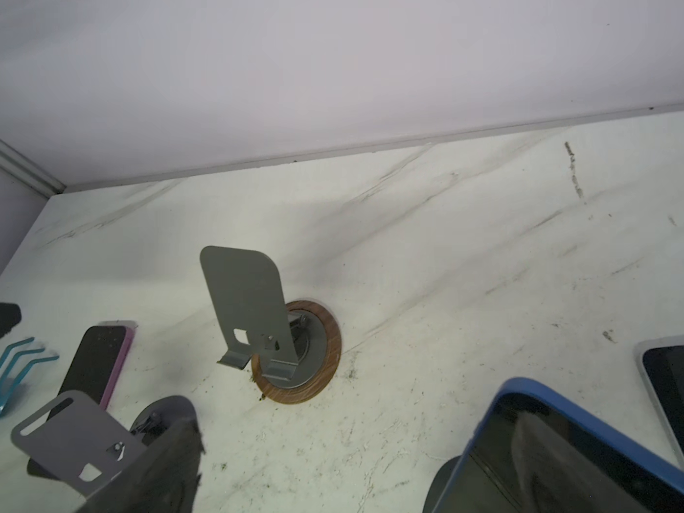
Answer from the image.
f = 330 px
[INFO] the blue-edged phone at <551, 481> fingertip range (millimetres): 50
